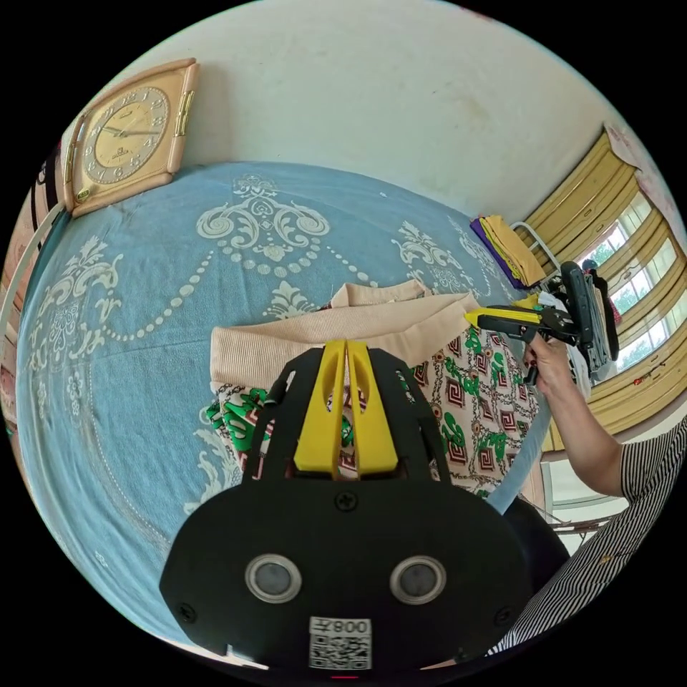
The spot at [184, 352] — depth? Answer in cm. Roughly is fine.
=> ~22 centimeters
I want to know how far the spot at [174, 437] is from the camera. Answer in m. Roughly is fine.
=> ~0.18 meters
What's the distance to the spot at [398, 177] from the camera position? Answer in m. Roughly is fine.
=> ~0.72 meters
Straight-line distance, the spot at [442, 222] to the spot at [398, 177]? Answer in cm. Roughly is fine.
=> ~30 centimeters
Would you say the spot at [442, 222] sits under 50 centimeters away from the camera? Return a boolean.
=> false
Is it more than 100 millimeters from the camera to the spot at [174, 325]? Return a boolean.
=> true
